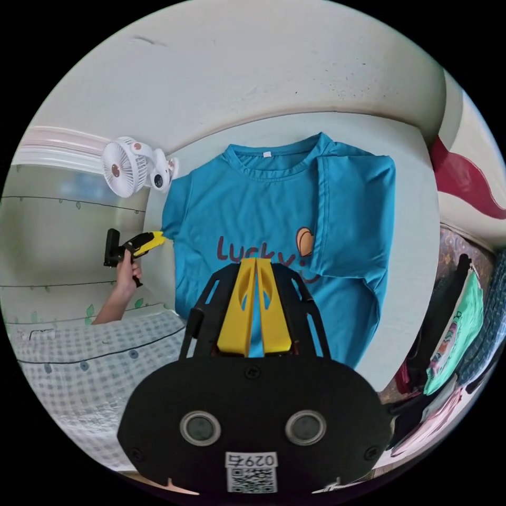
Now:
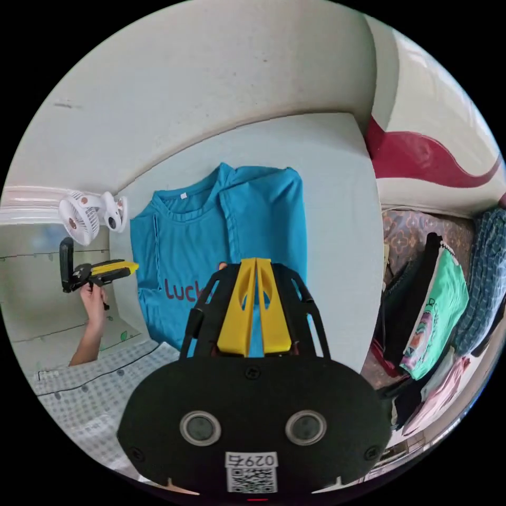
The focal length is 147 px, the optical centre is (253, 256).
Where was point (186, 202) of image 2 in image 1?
[270, 161]
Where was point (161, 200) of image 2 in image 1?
[236, 154]
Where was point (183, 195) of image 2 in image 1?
[267, 154]
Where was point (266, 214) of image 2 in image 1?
[361, 190]
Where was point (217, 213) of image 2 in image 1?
[308, 178]
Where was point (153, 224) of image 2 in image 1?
[219, 177]
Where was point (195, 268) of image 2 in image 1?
[268, 228]
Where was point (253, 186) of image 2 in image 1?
[352, 161]
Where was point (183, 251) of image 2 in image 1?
[256, 208]
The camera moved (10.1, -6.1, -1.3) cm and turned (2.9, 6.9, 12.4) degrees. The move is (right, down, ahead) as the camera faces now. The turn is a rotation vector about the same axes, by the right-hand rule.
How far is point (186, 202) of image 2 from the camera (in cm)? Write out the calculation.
Same point in image 1: (270, 161)
Lens distortion: too large to triangulate
Estimated depth ≈ 27.6 cm
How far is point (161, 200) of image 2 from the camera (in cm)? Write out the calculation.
Same point in image 1: (236, 154)
Lens distortion: too large to triangulate
Estimated depth ≈ 30.2 cm
